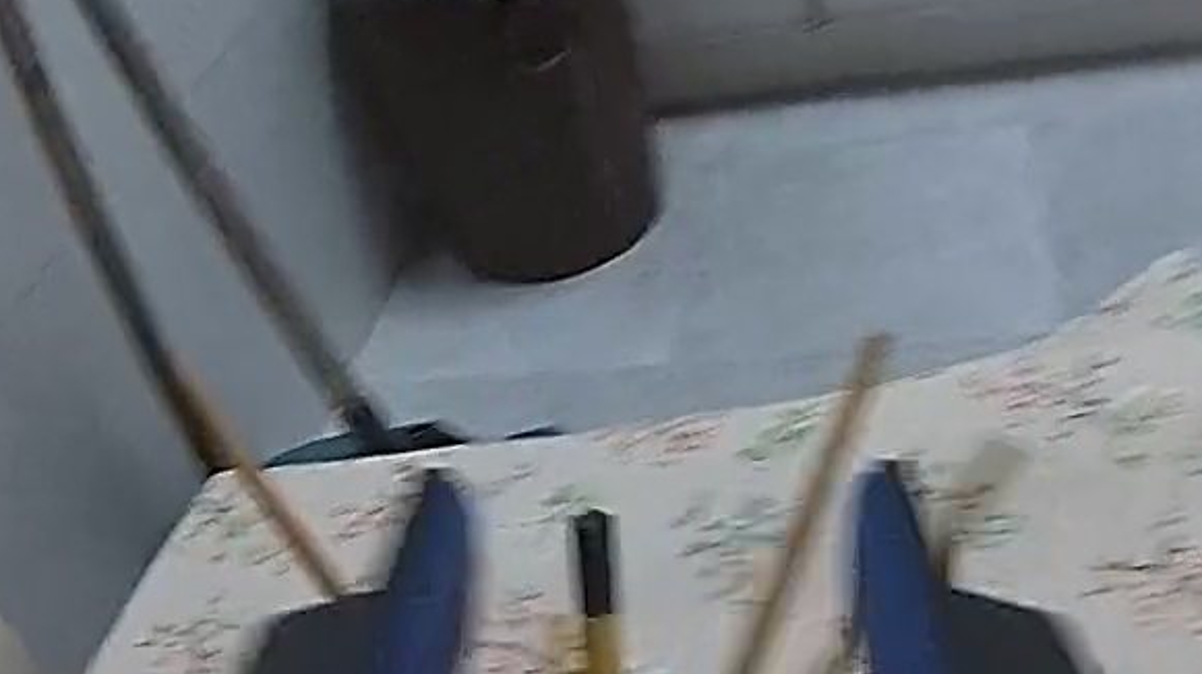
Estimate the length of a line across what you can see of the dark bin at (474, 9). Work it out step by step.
Physical size ~ 24.0 cm
Opposite edges: (352, 81), (637, 65)
Size in pixels = sqrt((637 - 352)**2 + (81 - 65)**2) = 285 px
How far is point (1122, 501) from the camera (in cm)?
42.4
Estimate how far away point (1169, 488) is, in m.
0.422
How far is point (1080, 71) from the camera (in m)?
1.198
